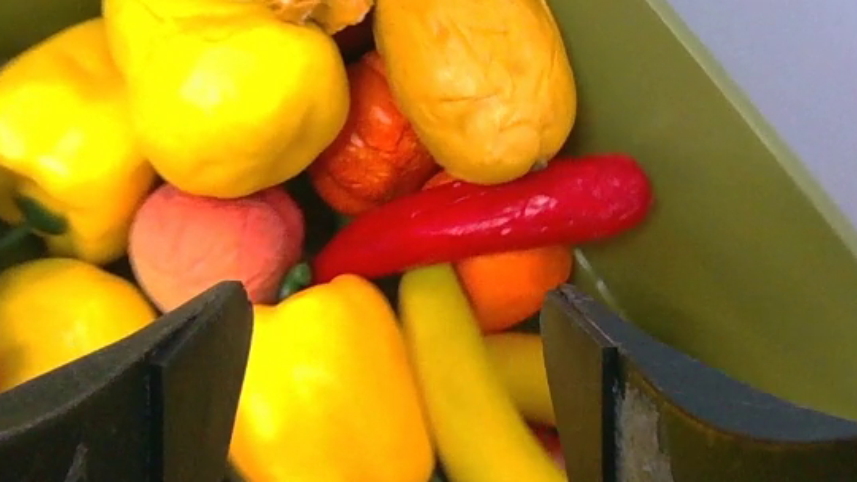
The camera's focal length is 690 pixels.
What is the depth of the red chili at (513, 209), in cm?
24.8
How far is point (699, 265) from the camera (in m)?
0.246
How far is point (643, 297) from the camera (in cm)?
27.9
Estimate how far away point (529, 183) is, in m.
0.236
